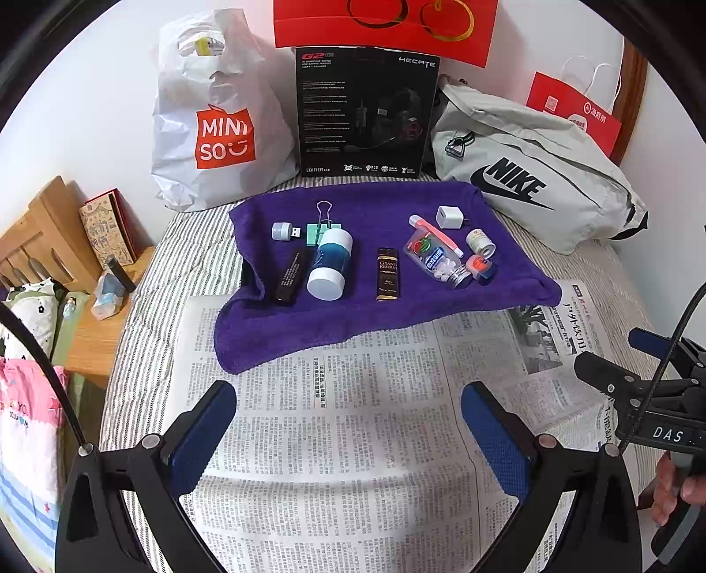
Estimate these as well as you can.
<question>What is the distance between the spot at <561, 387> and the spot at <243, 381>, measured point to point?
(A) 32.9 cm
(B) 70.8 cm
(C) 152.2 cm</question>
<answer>(A) 32.9 cm</answer>
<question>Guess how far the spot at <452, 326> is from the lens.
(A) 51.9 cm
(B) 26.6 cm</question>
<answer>(B) 26.6 cm</answer>
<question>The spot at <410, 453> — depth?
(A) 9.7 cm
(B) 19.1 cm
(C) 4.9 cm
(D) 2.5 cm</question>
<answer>(B) 19.1 cm</answer>
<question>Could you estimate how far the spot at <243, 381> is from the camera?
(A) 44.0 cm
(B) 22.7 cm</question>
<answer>(B) 22.7 cm</answer>
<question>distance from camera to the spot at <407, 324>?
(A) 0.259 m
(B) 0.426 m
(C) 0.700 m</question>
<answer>(A) 0.259 m</answer>
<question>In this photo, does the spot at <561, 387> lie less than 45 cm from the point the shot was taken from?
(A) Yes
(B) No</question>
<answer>(A) Yes</answer>
